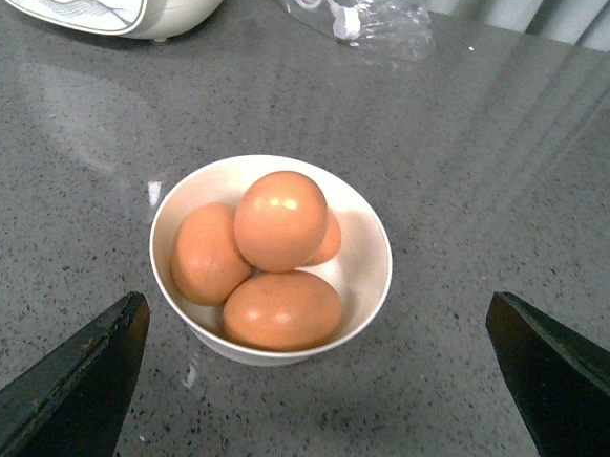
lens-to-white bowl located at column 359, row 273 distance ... 229 mm
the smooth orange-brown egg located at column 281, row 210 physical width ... 41 mm
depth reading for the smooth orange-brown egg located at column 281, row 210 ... 176 mm
